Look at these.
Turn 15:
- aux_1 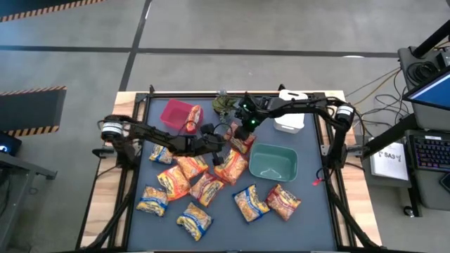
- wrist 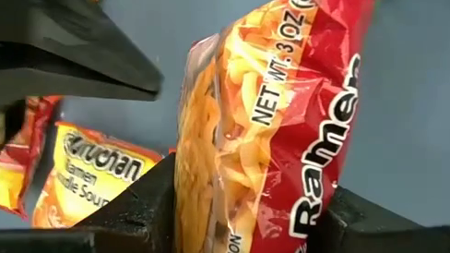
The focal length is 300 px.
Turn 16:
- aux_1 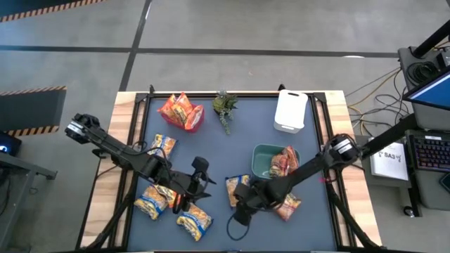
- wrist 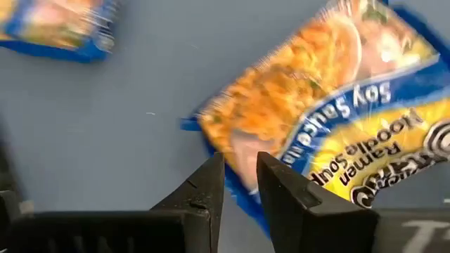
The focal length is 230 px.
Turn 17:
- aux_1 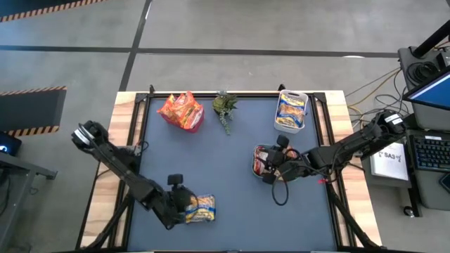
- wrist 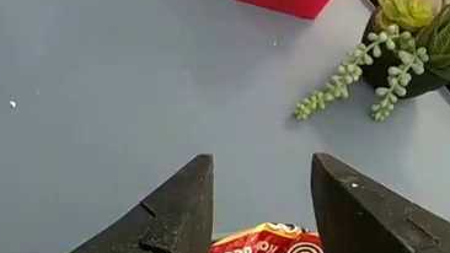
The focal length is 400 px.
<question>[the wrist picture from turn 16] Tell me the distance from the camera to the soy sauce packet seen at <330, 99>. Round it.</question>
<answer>5 in</answer>
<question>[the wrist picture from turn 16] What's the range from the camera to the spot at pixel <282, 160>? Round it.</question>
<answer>5 in</answer>
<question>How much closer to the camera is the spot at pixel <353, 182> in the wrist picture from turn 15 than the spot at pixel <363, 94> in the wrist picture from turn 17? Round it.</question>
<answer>9 in</answer>
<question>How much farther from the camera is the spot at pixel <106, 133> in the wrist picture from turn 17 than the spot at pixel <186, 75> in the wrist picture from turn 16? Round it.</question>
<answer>5 in</answer>
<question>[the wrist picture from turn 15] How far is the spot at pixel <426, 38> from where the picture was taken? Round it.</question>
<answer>6 in</answer>
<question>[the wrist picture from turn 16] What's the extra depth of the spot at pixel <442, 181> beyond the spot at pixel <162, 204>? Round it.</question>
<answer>3 in</answer>
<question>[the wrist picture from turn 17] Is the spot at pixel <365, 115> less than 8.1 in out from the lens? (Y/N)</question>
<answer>N</answer>
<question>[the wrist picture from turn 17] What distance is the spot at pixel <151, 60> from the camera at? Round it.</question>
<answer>14 in</answer>
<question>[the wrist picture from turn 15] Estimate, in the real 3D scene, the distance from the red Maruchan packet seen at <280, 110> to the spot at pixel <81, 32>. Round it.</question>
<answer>4 in</answer>
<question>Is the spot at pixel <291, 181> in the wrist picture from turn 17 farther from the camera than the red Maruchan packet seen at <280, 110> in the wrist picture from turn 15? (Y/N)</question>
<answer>Y</answer>
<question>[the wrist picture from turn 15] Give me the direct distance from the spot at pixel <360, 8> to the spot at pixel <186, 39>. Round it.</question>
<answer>6 in</answer>
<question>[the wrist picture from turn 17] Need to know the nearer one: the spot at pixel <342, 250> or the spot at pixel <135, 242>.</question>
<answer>The spot at pixel <135, 242></answer>
